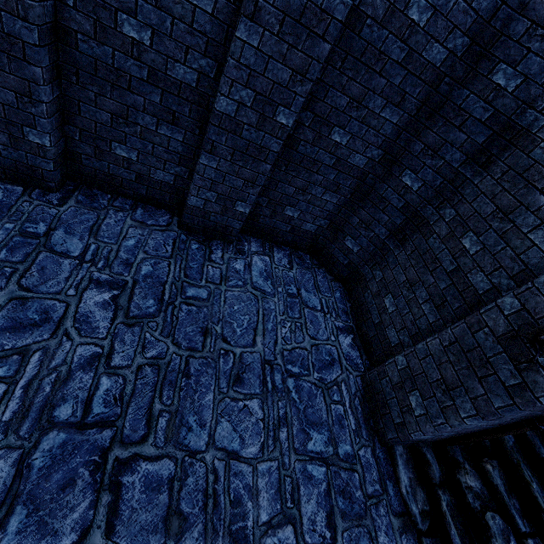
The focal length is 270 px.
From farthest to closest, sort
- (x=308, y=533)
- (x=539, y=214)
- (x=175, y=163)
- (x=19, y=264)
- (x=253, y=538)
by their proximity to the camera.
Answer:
(x=175, y=163), (x=19, y=264), (x=539, y=214), (x=308, y=533), (x=253, y=538)

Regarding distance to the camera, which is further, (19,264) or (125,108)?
(125,108)

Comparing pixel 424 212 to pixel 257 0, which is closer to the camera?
pixel 257 0

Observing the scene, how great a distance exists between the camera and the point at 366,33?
320 centimetres

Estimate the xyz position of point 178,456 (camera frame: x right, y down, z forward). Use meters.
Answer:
(-0.95, 1.85, 2.74)

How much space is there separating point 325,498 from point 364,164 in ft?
15.2

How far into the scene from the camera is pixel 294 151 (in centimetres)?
420

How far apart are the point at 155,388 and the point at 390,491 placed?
10.5ft

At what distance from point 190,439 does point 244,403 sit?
0.72 metres

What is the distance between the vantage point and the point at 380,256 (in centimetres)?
502

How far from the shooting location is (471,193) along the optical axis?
12.4 ft

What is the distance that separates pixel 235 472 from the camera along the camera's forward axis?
2867 millimetres

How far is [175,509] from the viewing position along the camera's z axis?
249 cm

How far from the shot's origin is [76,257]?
11.7 feet

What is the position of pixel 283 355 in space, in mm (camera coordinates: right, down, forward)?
(170, 1241, 4031)

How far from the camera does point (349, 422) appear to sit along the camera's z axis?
382 centimetres

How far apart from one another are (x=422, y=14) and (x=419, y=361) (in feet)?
13.6

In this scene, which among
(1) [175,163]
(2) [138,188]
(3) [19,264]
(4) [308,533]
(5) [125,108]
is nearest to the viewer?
(4) [308,533]

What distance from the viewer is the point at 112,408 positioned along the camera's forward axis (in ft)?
9.02

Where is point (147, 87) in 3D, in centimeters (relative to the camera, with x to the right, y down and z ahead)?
(-158, -233, 345)

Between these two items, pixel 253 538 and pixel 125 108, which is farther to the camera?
pixel 125 108

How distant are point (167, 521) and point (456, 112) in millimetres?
5723

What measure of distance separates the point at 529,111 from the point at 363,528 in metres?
5.27
